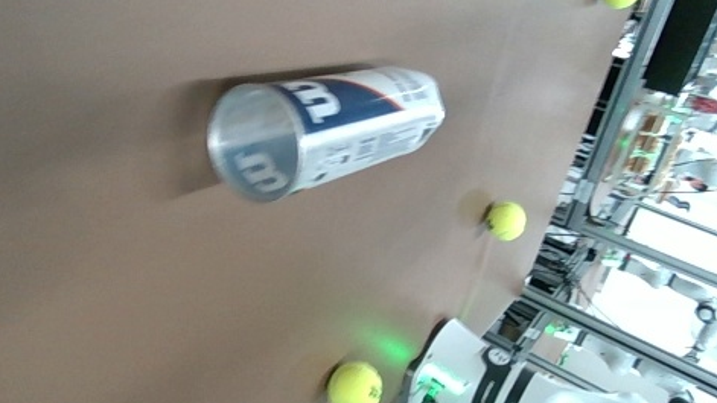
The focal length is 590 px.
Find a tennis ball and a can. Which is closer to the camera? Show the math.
Tennis ball: pixel (356, 382), depth: about 72.0 cm
Can: pixel (282, 139), depth: about 37.8 cm
Depths: 37.8 < 72.0
Closer: can
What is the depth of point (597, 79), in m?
1.37
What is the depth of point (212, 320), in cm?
48.1
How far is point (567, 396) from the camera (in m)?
1.00
